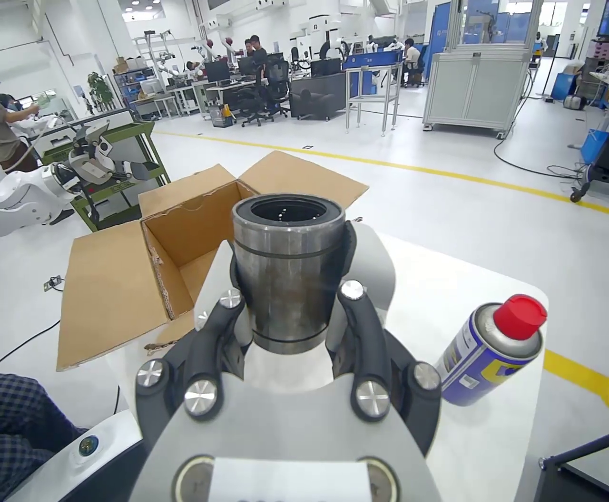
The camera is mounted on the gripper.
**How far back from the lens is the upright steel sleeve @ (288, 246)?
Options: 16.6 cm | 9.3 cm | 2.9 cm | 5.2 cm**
9.3 cm

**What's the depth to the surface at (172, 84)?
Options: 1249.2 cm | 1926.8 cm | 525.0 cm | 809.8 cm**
525.0 cm

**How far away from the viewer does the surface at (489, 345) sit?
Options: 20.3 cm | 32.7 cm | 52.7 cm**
20.3 cm

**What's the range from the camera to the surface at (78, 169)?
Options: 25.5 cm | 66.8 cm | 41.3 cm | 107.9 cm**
41.3 cm

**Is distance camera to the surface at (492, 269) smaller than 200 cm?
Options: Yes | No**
Yes

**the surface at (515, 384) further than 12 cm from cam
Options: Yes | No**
Yes

